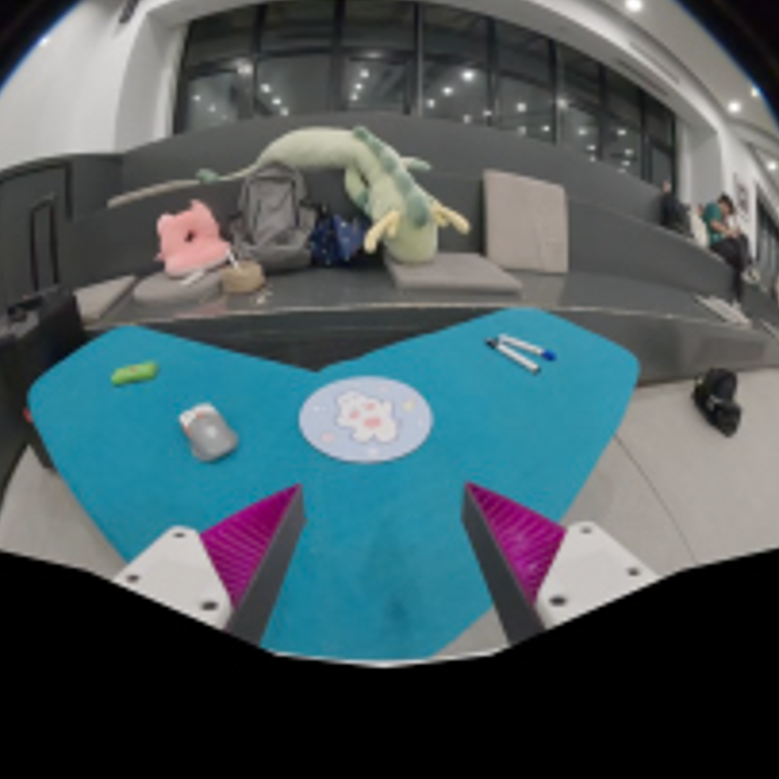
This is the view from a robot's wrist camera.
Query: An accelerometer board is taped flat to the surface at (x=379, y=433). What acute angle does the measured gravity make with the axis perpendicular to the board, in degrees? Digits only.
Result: 0
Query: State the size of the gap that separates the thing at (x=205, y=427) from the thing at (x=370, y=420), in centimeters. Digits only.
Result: 10
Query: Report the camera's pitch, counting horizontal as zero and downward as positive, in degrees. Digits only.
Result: 34
